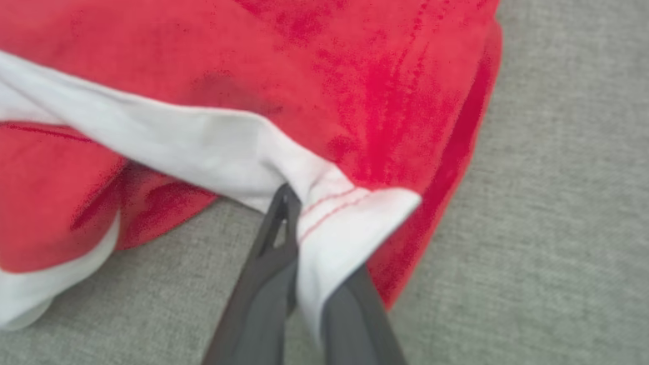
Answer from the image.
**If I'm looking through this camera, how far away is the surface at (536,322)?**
about 9.7 centimeters

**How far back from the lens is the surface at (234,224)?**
about 11.4 centimeters

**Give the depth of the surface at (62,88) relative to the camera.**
about 10.3 centimeters

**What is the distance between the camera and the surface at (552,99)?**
about 11.7 centimeters

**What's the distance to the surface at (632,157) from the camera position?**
about 10.8 centimeters

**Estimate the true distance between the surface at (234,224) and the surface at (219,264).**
about 1.2 centimeters

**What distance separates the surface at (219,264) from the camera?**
about 11.1 centimeters

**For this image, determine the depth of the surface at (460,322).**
about 9.9 centimeters

